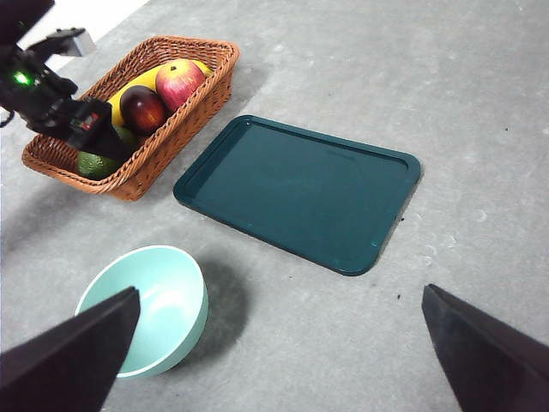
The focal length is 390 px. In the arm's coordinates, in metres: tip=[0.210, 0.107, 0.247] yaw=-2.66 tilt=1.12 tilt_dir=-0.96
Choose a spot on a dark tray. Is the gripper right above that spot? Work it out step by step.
Dark tray: at (300, 190)
Where the gripper would land: below the picture
Offset right in the picture ≈ -0.032 m
Offset up in the picture ≈ 0.252 m
Picture right, in the arm's axes = (cos(yaw), sin(yaw)) = (cos(-2.66), sin(-2.66)) = (-0.886, -0.463)
Picture up, in the arm's axes = (-sin(yaw), cos(yaw)) = (0.463, -0.886)
Move = offset right × picture right + offset up × picture up = -0.032 × (-0.886, -0.463) + 0.252 × (0.463, -0.886) = (0.145, -0.208) m
New position = tip + move = (0.210, 0.107) + (0.145, -0.208) = (0.355, -0.101) m
Length of the move = √(0.145² + (-0.208)²) = 0.254 m
Lined up (within 0.02 m)? 0.254 ≥ 0.02, so no
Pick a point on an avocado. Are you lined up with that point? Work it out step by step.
Avocado: at (97, 164)
Where the gripper would land: below the picture
Offset right in the picture ≈ -0.276 m
Offset up in the picture ≈ 0.299 m
Picture right, in the arm's axes = (cos(yaw), sin(yaw)) = (cos(-2.66), sin(-2.66)) = (-0.886, -0.463)
Picture up, in the arm's axes = (-sin(yaw), cos(yaw)) = (0.463, -0.886)
Move = offset right × picture right + offset up × picture up = -0.276 × (-0.886, -0.463) + 0.299 × (0.463, -0.886) = (0.383, -0.137) m
New position = tip + move = (0.210, 0.107) + (0.383, -0.137) = (0.593, -0.030) m
Length of the move = √(0.383² + (-0.137)²) = 0.407 m
Lined up (within 0.02 m)? 0.407 ≥ 0.02, so no
